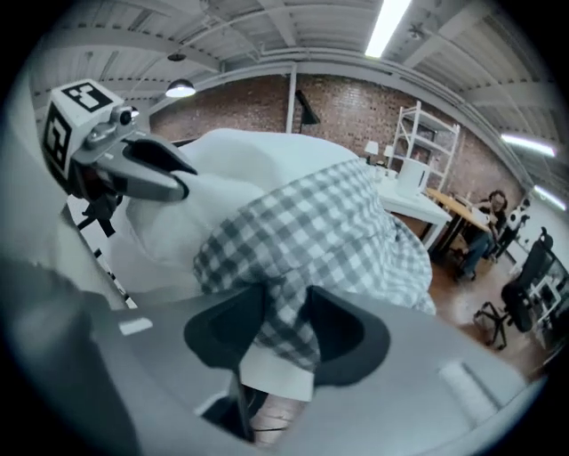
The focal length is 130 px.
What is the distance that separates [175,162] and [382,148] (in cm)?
321.7

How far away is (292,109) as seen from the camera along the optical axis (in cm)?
217.4

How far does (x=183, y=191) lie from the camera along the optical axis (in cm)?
11.7

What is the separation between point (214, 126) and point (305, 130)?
94.23 inches

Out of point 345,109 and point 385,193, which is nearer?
point 385,193

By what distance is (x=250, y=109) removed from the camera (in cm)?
244.5

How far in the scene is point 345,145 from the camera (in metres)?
2.37

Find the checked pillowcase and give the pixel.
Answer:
[329,232]

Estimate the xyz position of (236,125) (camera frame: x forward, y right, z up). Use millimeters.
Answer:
(2709, -1185, 2333)

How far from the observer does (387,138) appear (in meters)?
2.02

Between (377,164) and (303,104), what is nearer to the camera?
(303,104)

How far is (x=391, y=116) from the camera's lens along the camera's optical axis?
177.1cm

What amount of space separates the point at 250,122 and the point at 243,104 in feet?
1.58

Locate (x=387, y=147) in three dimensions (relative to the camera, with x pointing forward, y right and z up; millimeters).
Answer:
(1718, 1649, 1222)

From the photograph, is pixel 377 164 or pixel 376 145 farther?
pixel 377 164

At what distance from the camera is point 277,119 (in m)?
2.46

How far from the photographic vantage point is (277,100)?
2.23 m

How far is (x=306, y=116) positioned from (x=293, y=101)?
85.23 inches
